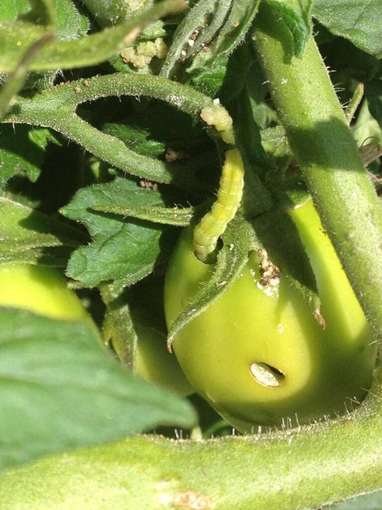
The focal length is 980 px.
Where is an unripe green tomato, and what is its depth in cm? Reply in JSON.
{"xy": [272, 337], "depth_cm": 21.7}
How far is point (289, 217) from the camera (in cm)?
21.9
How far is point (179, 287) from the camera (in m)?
0.226
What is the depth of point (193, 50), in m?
0.216
